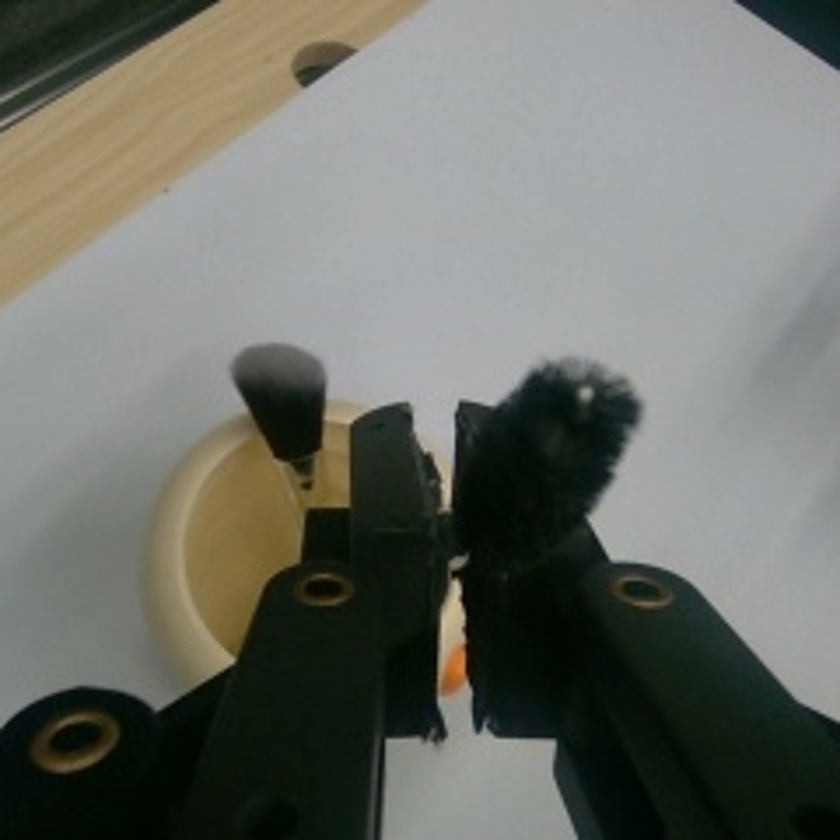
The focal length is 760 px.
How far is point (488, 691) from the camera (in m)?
0.083
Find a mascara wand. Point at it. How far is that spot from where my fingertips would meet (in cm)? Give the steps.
Where the fingertips would meet: at (432, 470), depth ≈ 11.4 cm
Mascara wand: at (278, 372), depth ≈ 20.7 cm
Forward = object depth - fingertip depth = 20.7 - 11.4 = 9.3 cm
Right of the fingertips ≈ -3.4 cm
Down from the fingertips ≈ -2.0 cm
Straight-line distance = √(forward² + right² + down²) = √(9.3² + (-3.4)² + (-2.0)²) = 10.1 cm
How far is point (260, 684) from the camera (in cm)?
6.2
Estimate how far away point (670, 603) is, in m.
0.072
